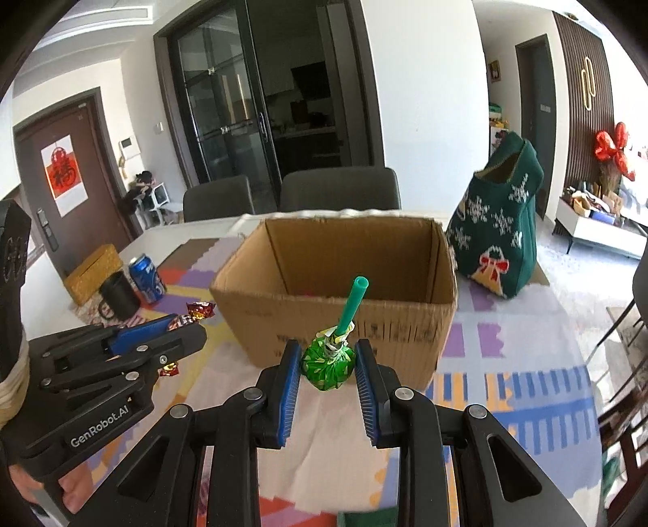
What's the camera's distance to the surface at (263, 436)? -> approximately 6.0 centimeters
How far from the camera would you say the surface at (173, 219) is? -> approximately 174.0 centimeters
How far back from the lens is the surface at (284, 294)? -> approximately 40.0 centimeters
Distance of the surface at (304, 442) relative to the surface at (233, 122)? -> approximately 185.2 centimeters
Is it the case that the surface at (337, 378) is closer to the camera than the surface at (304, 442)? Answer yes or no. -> yes
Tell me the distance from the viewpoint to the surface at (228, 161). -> approximately 162.4 centimeters
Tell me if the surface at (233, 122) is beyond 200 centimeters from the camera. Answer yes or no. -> no
